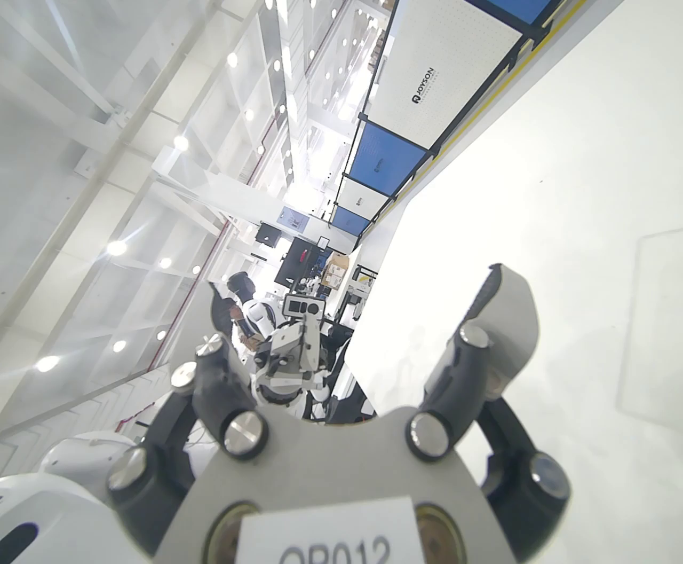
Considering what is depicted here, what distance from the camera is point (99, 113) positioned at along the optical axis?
5015mm

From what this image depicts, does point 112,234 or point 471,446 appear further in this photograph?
point 112,234

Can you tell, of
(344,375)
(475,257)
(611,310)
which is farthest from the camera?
(344,375)

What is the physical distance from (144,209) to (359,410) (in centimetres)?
681.2

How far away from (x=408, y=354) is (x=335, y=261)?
1.717m

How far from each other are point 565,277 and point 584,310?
3.6 centimetres

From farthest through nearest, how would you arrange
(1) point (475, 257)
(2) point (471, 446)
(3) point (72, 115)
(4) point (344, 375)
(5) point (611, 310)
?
(3) point (72, 115)
(4) point (344, 375)
(1) point (475, 257)
(2) point (471, 446)
(5) point (611, 310)

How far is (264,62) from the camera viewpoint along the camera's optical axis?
668.3cm

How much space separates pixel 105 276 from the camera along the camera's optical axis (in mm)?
5379

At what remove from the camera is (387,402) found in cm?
40.2

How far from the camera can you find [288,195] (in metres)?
7.696

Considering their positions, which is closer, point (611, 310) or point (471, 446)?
point (611, 310)

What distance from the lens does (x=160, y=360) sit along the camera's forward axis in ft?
24.733

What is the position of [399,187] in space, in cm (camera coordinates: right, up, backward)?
(89.6, 136.4, -398.5)

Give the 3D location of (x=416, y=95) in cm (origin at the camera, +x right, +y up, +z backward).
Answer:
(74.5, 184.1, -253.0)

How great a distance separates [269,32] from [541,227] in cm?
952.4

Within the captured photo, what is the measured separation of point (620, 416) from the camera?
5.41 inches

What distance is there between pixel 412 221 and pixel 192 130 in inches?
294.91

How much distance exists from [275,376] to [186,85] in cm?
793.1

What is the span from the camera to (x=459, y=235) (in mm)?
410

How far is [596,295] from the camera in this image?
178 mm

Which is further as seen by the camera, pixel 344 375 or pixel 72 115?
pixel 72 115

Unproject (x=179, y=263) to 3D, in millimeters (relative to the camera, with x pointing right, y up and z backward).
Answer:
(-4997, 204, -7143)
